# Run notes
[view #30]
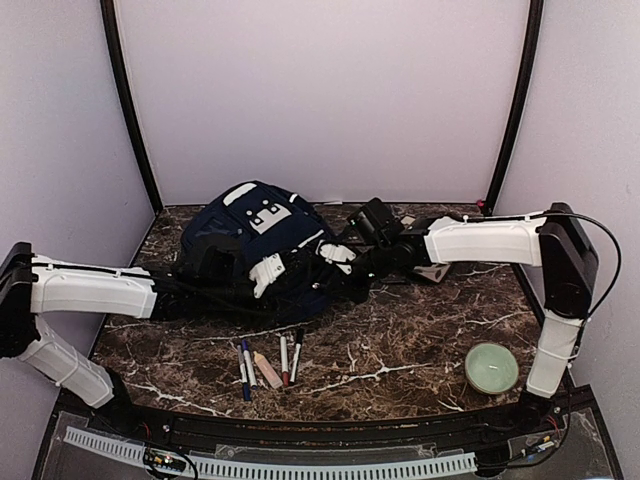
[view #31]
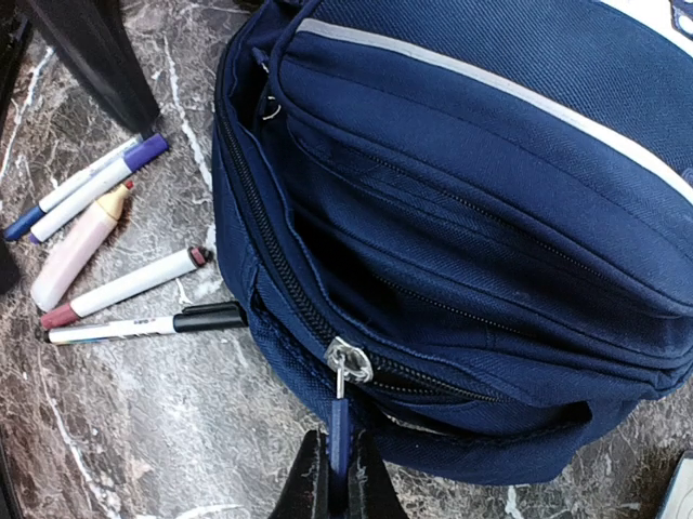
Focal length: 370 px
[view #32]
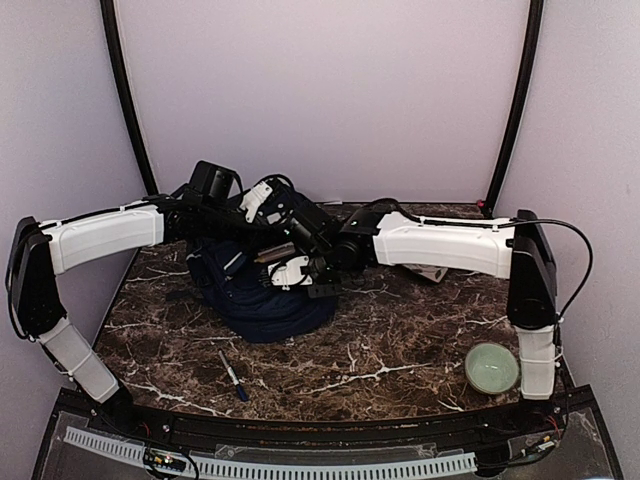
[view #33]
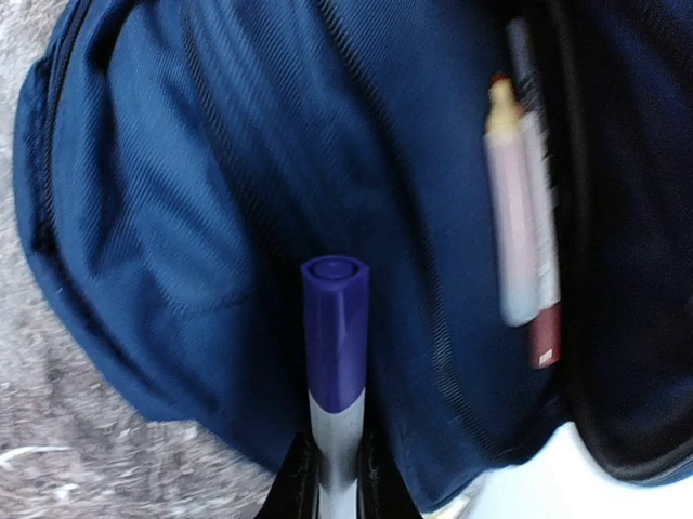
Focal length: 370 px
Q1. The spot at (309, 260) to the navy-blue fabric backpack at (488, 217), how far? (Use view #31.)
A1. 6 cm

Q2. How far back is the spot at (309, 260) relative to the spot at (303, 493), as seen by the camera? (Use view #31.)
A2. 4 cm

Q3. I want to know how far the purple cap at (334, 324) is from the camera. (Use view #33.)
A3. 7 cm

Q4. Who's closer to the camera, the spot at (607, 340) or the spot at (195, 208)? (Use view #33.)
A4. the spot at (195, 208)

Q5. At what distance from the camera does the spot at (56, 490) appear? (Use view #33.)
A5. 15 cm

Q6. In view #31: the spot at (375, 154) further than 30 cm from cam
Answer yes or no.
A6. no

